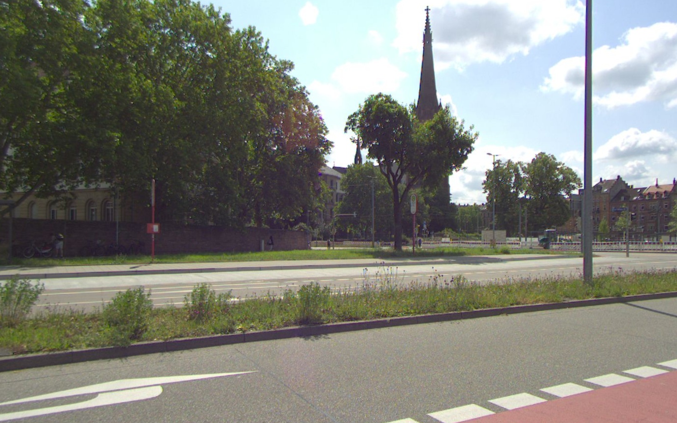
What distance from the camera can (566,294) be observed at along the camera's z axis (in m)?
10.3

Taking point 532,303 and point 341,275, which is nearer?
point 532,303

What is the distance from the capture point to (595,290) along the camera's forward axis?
1105cm

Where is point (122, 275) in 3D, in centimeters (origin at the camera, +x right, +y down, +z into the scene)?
(-759, 217, 1669)

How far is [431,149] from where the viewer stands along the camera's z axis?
1271 inches

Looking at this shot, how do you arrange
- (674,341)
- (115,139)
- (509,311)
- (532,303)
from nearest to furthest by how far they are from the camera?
1. (674,341)
2. (509,311)
3. (532,303)
4. (115,139)

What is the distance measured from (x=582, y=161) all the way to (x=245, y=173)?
36.1 metres

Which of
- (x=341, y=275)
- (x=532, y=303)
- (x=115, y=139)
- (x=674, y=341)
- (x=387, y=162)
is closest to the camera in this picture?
(x=674, y=341)

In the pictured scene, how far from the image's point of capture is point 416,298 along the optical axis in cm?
837

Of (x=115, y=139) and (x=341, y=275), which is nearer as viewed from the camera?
(x=341, y=275)

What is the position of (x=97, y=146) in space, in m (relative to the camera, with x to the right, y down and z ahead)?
(-12.75, -3.34, 25.27)

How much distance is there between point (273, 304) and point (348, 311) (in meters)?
1.23

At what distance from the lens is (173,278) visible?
1605 centimetres

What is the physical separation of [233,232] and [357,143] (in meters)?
15.7

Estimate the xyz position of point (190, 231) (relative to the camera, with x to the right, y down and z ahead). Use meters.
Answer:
(-12.12, 1.60, 39.26)

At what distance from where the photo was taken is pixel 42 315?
19.9ft

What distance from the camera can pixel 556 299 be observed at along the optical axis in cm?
989

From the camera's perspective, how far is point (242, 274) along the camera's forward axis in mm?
17478

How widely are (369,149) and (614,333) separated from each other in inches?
1115

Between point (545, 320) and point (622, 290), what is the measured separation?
4477 mm

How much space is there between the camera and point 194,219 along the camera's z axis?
3921cm

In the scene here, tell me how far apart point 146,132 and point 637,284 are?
2775 cm

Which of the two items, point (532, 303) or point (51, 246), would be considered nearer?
point (532, 303)
